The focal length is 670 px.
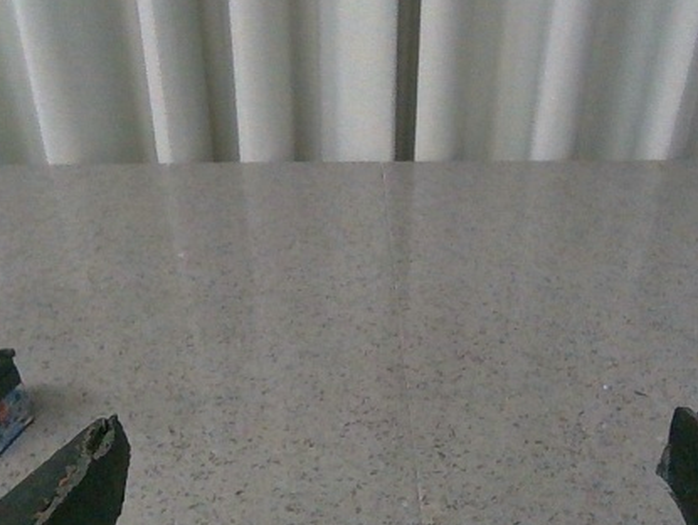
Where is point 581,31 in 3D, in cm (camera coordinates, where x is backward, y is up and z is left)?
(-63.0, 21.3, -21.3)

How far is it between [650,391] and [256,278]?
0.254m

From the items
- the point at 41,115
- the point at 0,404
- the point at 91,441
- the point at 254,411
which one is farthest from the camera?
the point at 41,115

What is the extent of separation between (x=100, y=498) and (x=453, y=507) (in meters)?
0.230

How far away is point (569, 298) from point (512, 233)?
100 mm

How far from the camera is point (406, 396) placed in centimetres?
35.6

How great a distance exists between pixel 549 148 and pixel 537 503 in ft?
1.539

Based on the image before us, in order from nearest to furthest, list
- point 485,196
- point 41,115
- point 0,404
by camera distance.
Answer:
point 0,404, point 485,196, point 41,115

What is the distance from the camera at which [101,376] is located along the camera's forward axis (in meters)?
0.366

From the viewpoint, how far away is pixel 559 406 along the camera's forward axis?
350 mm

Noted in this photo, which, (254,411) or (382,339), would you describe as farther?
(382,339)

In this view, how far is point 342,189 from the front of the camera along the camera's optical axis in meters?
0.606

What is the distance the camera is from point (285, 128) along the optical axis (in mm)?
685

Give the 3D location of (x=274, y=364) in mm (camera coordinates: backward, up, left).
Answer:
(-378, -58, 42)

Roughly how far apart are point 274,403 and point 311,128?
0.410 m

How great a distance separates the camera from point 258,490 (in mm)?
296

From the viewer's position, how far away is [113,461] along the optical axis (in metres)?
0.093

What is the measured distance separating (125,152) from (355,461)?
507mm

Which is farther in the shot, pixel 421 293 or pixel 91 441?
pixel 421 293

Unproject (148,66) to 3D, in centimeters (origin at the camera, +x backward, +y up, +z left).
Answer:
(-63.4, 18.6, 19.0)

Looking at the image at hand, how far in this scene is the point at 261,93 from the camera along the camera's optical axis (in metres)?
0.656

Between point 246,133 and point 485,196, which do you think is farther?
point 246,133

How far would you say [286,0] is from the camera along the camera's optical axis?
627mm
